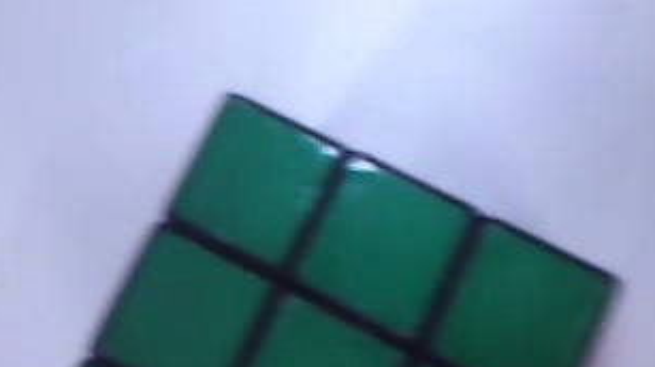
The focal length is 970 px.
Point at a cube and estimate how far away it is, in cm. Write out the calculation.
Location: (378, 252)
Edges: (354, 308), (413, 183)
Span in pixels = sqrt((413 - 354)**2 + (308 - 183)**2) = 138 px
True span ~ 1.8 cm
Depth = focal length * true span / span in pixels = 970 * 1.8 / 138 = 12.7 cm
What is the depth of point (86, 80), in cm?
19.5
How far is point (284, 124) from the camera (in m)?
0.132
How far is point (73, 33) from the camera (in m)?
0.198
